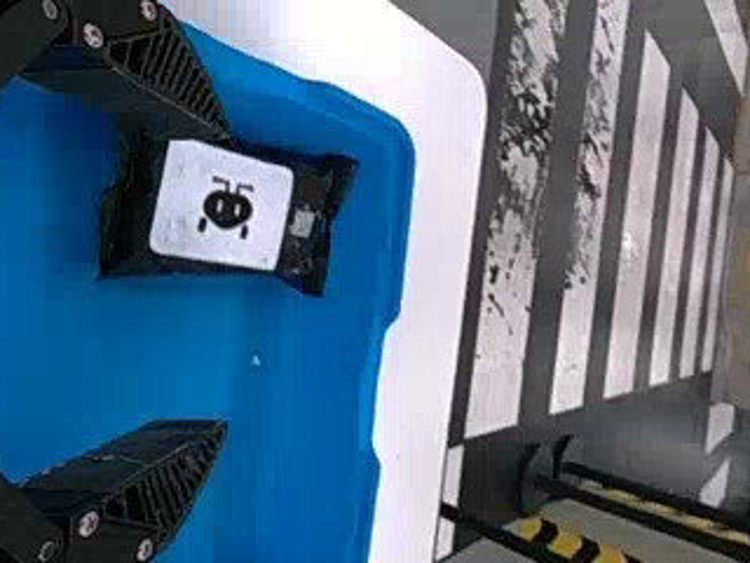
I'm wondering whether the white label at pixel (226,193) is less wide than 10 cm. Yep.
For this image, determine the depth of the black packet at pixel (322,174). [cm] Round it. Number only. 30
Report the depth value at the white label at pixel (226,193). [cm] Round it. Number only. 25
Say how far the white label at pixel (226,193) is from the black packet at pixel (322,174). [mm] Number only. 66
